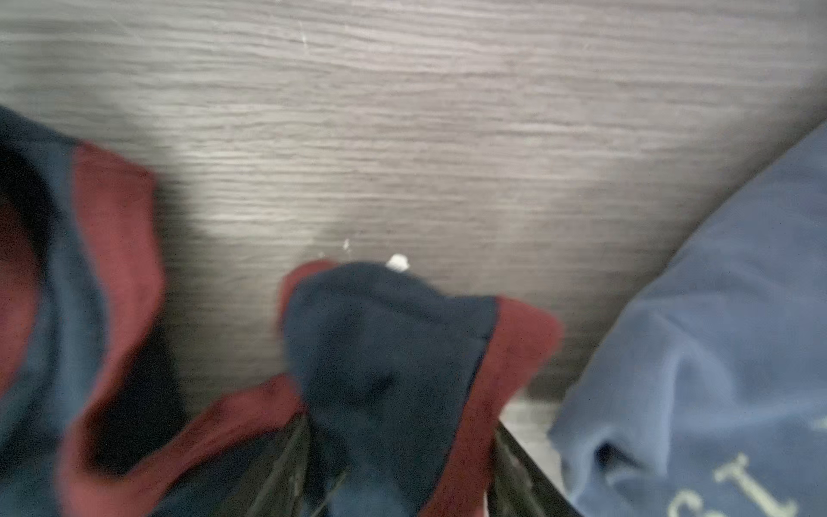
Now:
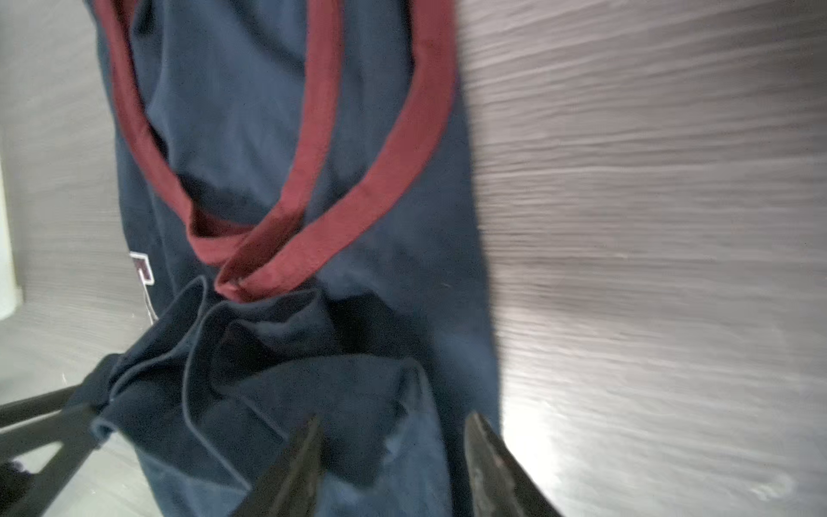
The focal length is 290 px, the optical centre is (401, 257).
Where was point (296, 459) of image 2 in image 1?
on the gripper
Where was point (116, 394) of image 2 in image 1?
moved
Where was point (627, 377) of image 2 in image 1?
out of view
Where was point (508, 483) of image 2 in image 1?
on the gripper
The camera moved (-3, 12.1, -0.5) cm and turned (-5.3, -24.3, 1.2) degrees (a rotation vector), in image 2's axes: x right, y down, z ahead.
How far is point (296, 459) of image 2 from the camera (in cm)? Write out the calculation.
Same point in image 1: it moves with the camera, so can't triangulate
Estimated depth ≈ 7.2 cm
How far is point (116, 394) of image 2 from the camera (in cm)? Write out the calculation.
Same point in image 1: it moved, so can't triangulate
Estimated depth ≈ 14.8 cm
